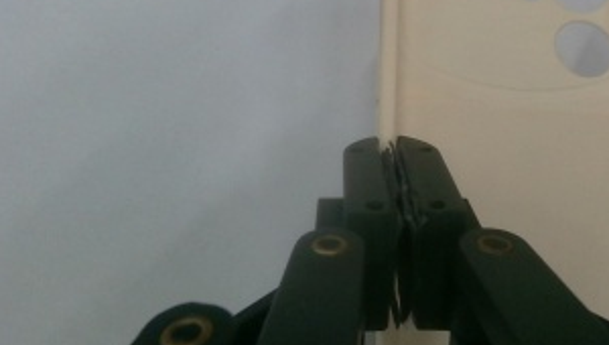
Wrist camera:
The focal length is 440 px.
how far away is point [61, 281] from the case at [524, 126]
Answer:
Estimated: 13.4cm.
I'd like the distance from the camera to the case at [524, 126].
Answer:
Estimated at 10.4cm.
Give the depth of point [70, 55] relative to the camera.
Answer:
I'd estimate 16.2cm.
